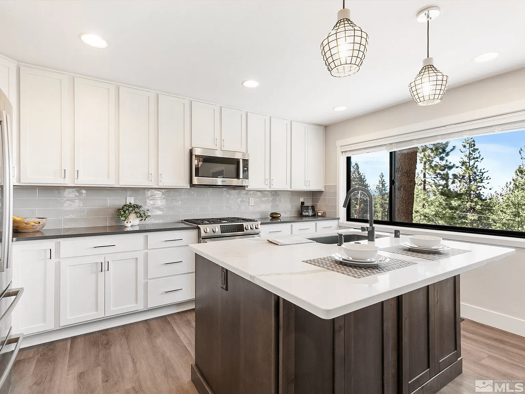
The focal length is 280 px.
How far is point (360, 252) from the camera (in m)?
1.32
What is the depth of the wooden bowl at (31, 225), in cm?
242.6
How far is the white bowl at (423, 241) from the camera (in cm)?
168.8
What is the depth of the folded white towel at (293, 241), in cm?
193.8
